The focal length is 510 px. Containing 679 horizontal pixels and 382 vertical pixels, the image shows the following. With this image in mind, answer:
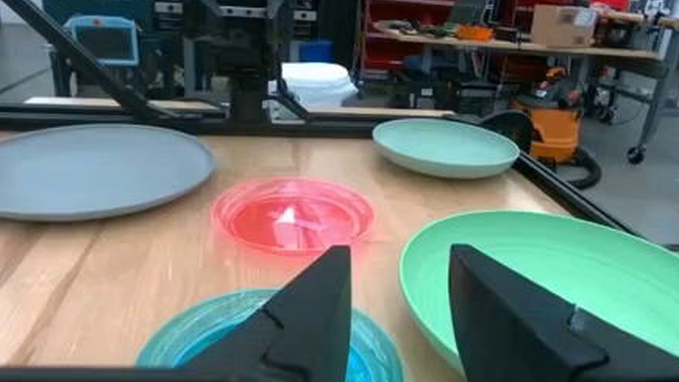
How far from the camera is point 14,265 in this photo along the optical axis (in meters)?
0.399

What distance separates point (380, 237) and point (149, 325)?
0.224m

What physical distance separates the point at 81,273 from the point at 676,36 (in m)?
3.897

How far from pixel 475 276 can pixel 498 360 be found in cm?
1.5

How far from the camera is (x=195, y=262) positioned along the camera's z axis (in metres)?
0.425

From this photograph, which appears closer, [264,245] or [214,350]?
[214,350]

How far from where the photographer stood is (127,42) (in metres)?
2.569

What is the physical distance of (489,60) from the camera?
362.6 centimetres

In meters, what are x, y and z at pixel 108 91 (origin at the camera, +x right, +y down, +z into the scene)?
(-0.309, -0.134, 0.679)

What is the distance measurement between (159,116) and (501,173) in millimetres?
476

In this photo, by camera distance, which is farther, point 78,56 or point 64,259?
point 78,56

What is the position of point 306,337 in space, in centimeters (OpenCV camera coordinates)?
(-0.4, 1.9, 6.6)

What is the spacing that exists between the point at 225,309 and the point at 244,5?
1.112 feet

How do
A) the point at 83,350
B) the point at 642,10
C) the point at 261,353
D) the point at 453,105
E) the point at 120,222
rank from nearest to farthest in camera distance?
the point at 261,353
the point at 83,350
the point at 120,222
the point at 453,105
the point at 642,10

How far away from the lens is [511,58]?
11.767ft

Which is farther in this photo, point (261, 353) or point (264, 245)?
point (264, 245)

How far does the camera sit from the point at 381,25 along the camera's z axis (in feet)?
11.750

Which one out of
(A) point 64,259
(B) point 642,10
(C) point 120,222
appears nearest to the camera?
(A) point 64,259

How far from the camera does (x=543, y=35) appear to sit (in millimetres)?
3263

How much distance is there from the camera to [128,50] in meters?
2.586

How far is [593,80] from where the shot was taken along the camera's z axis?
3707 mm

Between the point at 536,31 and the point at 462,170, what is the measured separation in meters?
3.071

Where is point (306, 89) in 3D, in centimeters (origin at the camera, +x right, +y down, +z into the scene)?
(-15.7, -49.1, 244.5)
